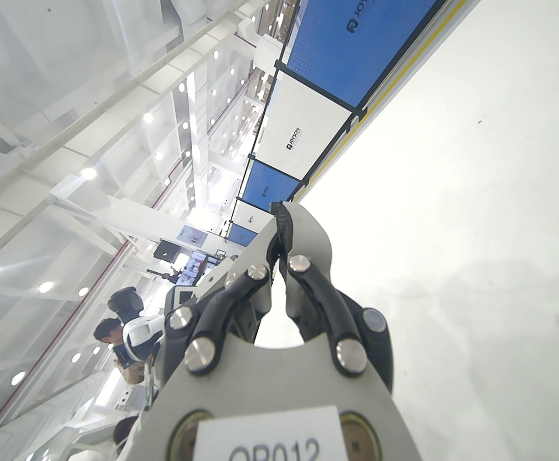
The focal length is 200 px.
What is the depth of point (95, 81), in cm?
281.6
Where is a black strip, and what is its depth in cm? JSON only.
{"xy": [288, 72], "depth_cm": 96.3}
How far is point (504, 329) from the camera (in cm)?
12.0
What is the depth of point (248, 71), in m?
5.477
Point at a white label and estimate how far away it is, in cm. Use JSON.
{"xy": [309, 434], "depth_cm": 4.5}
